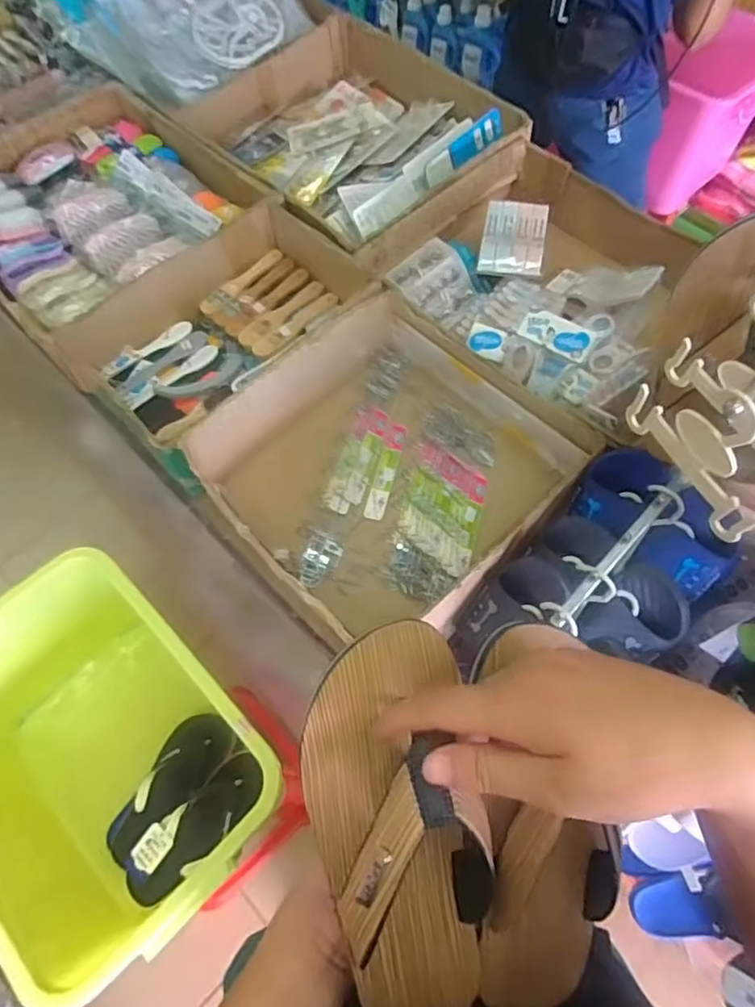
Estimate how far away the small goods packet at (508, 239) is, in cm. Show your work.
Edge pixels: (518, 201), (508, 276)
Physical size ≈ 13.9 cm
Size in pixels = sqrt((518 - 508)^2 + (276 - 201)^2) = 76 px
Focal length ≈ 610 px
Depth = focal length * physical size / size in pixels = 610 * 13.9 / 76 = 111.6 cm
